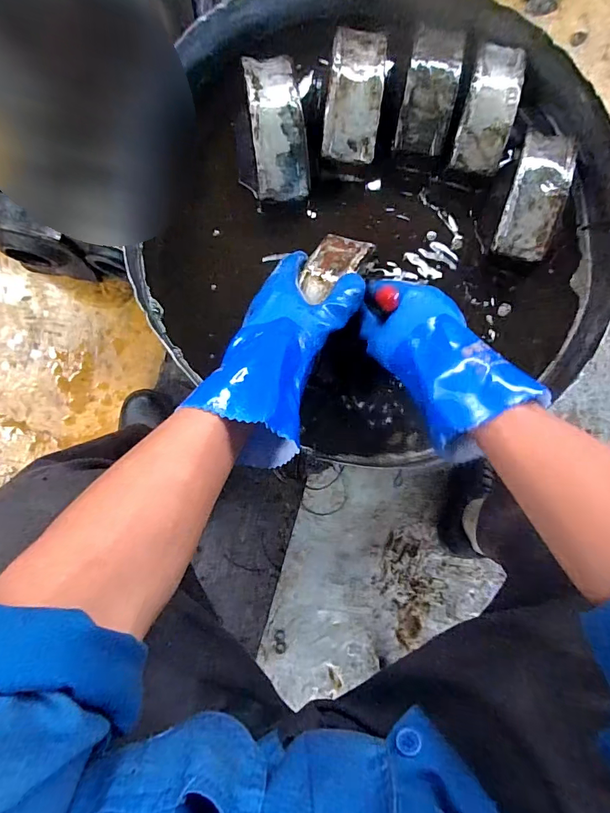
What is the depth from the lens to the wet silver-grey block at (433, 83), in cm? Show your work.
Edge pixels: (443, 30), (417, 154)
Physical size parallel to the image plane ≈ 14.8 cm
Size in the image = √((443 - 417)² + (154 - 30)²) = 127 px
Focal length ≈ 420 px
Distance = focal length × physical size / size in the image = 420 × 14.8 / 127 = 48.9 cm
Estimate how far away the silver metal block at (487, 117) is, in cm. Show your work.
Edge pixels: (506, 46), (473, 173)
Physical size parallel to the image plane ≈ 15.3 cm
Size in the image = √((506 - 473)² + (173 - 46)²) = 131 px
Distance = focal length × physical size / size in the image = 420 × 15.3 / 131 = 49.1 cm
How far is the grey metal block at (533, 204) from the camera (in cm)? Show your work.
Edge pixels: (561, 134), (520, 260)
Physical size parallel to the image plane ≈ 15.2 cm
Size in the image = √((561 - 520)² + (260 - 134)²) = 133 px
Distance = focal length × physical size / size in the image = 420 × 15.2 / 133 = 48.0 cm
